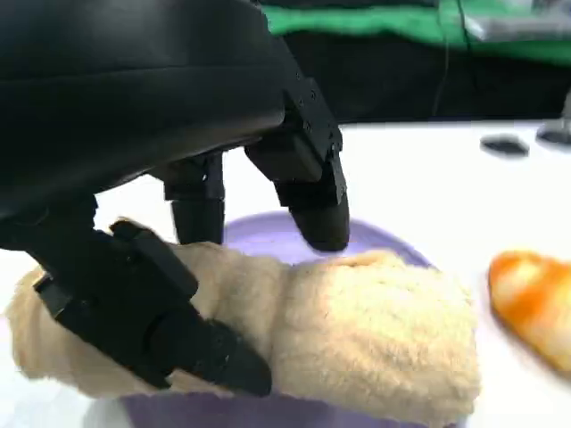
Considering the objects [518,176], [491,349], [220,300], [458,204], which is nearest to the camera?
[220,300]

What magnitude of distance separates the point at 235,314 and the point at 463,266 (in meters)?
0.213

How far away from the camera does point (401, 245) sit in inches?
10.09

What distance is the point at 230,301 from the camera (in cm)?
13.0

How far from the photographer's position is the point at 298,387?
0.126 metres

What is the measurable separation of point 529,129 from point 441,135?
0.134 m

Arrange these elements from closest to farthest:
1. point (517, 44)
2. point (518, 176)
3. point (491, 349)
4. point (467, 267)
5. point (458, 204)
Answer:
point (491, 349), point (467, 267), point (458, 204), point (518, 176), point (517, 44)

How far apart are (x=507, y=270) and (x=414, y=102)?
59.1 centimetres

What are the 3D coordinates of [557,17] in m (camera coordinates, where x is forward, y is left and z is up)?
(0.773, -0.593, 0.442)

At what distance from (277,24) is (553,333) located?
70.1 centimetres

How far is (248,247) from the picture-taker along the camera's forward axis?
0.916 ft

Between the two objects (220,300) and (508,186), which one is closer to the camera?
(220,300)

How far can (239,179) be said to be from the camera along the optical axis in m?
0.395

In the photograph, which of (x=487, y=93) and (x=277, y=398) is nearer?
(x=277, y=398)

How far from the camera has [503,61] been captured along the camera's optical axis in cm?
69.3

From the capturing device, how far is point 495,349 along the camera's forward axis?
8.36 inches

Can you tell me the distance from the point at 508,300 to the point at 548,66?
0.695 metres

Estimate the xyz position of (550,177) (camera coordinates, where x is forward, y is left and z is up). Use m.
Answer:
(0.385, -0.288, 0.042)

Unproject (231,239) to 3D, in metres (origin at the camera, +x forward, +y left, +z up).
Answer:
(0.280, 0.047, -0.019)

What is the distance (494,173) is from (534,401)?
27.5 cm

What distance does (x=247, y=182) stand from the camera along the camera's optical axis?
0.389 metres

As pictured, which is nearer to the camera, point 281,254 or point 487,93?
point 281,254

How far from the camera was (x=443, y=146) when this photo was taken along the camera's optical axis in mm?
458
